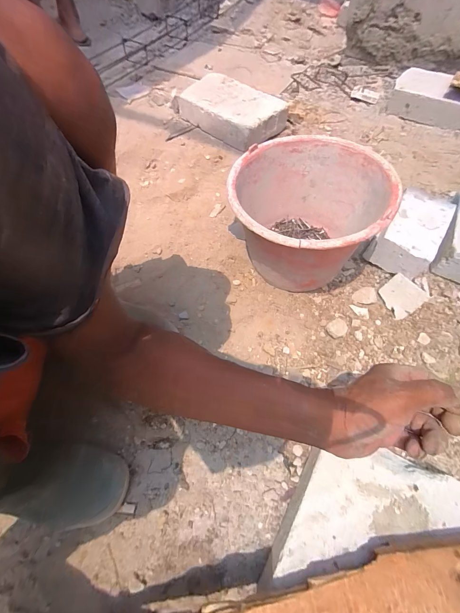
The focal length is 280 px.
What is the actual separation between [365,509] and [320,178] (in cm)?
57.4

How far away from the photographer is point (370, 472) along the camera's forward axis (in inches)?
15.45

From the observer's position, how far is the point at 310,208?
0.64m

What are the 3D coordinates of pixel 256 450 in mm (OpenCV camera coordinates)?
(44, 239, 476)

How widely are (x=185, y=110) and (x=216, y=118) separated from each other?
0.14 m

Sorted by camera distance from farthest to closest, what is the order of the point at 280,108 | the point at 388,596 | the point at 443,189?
1. the point at 280,108
2. the point at 443,189
3. the point at 388,596

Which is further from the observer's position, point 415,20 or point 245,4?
point 245,4

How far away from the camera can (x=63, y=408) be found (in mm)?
482

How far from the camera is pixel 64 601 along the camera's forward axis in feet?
1.28

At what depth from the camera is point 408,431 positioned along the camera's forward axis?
28.5 cm

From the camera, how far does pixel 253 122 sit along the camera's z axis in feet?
2.57

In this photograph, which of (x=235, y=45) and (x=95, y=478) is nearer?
(x=95, y=478)

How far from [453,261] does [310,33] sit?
1415 mm

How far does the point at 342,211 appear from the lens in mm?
597

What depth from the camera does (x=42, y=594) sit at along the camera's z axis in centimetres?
39.2

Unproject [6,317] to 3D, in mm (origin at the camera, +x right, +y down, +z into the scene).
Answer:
(-145, 7, 180)

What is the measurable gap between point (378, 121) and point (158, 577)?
4.149ft

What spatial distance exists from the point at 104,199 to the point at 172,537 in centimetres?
47.5

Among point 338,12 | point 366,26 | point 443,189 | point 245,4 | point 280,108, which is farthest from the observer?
point 245,4

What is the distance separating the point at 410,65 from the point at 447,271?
0.88 m

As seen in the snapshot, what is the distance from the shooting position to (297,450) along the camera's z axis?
47.3 centimetres

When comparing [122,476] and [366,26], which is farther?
[366,26]

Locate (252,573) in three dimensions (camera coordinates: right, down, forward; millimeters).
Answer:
(31, 375, 406)
